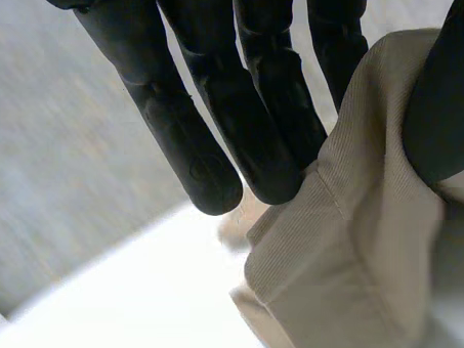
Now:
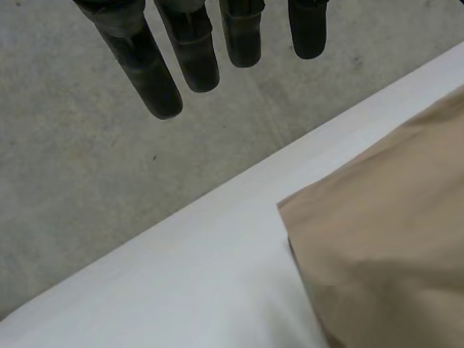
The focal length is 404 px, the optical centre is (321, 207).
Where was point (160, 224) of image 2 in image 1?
[176, 211]
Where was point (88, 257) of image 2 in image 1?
[104, 245]
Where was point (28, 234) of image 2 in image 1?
[42, 222]
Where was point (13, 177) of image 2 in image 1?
[25, 162]
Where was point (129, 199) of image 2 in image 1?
[144, 184]
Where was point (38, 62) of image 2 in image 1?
[45, 40]
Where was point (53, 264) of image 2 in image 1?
[69, 253]
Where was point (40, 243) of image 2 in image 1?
[54, 231]
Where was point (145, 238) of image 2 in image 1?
[161, 226]
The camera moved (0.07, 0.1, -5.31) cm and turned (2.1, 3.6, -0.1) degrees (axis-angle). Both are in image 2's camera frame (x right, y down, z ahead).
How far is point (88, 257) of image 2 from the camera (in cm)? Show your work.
In image 1: (104, 245)
Lens distortion: small
Corrected for the turn = (104, 245) rotated by (-2.1, -3.6, 0.1) degrees = (69, 261)
Shift in x = 69 − 88 = -19 px
Pixels from centre = 69 − 321 = -252 px
Depth = (focal length × move right − pixels from centre × move ahead) ÷ shift = (404 × 0.07 − (-252) × (-5.31)) ÷ (-19) = (28.28 − 1338.12) ÷ (-19) = -1309.84 ÷ (-19) = 68.9 cm
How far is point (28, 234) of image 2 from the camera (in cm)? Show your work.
In image 1: (42, 222)
Lens distortion: small
Corrected for the turn = (42, 222) rotated by (-2.1, -3.6, 0.1) degrees = (2, 237)
Shift in x = 2 − 28 = -26 px
Pixels from centre = 2 − 321 = -319 px
Depth = (focal length × move right − pixels from centre × move ahead) ÷ shift = (404 × 0.07 − (-319) × (-5.31)) ÷ (-26) = (28.28 − 1693.89) ÷ (-26) = -1665.61 ÷ (-26) = 64.1 cm
